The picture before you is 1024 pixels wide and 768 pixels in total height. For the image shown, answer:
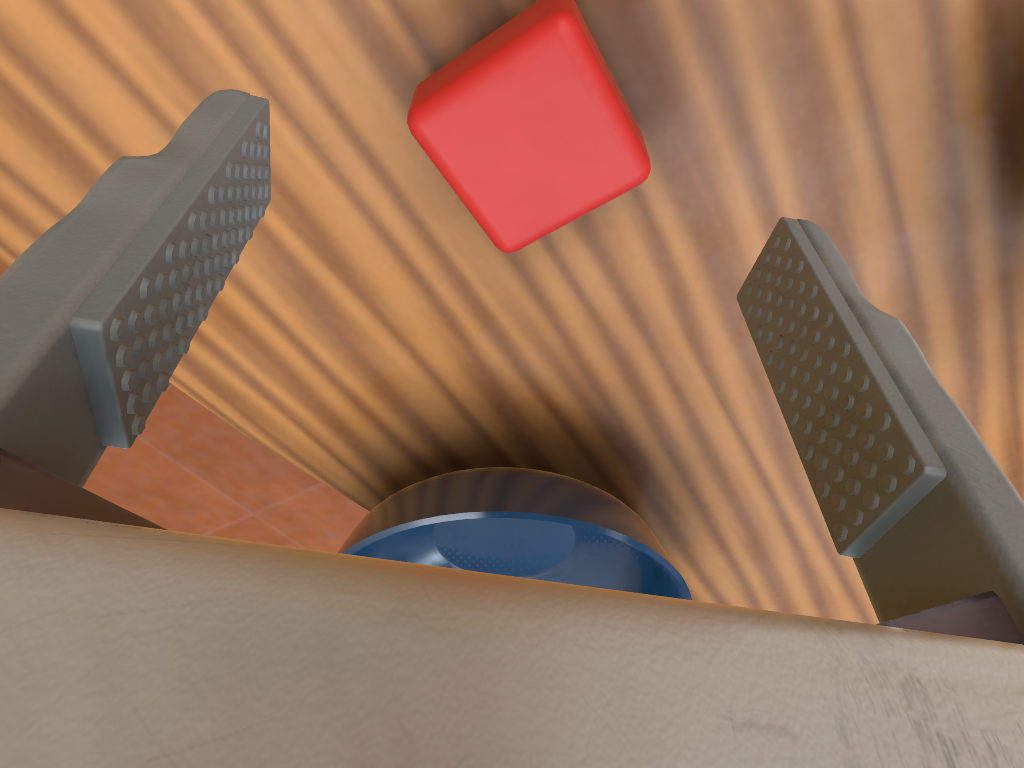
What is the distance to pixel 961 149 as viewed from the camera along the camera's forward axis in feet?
0.66

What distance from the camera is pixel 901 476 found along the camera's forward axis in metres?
0.10

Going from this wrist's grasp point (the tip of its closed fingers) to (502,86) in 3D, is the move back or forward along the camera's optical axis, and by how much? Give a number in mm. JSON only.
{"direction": "forward", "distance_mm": 22}

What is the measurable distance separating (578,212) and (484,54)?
0.05 metres

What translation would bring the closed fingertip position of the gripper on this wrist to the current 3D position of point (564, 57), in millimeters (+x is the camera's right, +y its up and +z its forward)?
(9, 40, 17)

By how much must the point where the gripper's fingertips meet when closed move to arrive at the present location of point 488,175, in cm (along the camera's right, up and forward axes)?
(-0.9, 1.9, 3.8)

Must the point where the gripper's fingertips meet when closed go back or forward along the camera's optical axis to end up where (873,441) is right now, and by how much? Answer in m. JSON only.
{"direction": "back", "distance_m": 0.039}

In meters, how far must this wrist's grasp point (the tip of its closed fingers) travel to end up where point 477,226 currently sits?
0.08

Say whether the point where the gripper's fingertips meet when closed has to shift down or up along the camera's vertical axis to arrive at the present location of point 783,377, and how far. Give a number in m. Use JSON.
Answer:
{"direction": "down", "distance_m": 0.036}

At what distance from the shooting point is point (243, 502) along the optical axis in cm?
162.0

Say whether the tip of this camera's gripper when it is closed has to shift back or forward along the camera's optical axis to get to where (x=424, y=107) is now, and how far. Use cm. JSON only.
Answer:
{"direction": "forward", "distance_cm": 2.7}

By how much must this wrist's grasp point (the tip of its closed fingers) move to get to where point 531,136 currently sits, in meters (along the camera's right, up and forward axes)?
(0.002, 0.026, 0.030)

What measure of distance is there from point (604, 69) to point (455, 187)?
0.05 m

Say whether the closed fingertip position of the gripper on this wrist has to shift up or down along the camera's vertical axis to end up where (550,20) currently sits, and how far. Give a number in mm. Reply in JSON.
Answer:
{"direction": "up", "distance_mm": 47}

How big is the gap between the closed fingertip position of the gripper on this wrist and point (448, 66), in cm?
6.2

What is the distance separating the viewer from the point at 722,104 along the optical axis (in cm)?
19.1

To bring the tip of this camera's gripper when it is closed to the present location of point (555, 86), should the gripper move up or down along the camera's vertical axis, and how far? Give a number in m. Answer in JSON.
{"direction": "up", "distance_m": 0.035}

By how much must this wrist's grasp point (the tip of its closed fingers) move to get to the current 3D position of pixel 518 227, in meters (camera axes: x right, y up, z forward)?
(-0.001, 0.007, 0.048)

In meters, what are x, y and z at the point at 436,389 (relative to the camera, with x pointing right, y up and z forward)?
(-0.030, -0.002, 0.270)

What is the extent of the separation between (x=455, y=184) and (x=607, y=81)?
0.05 meters
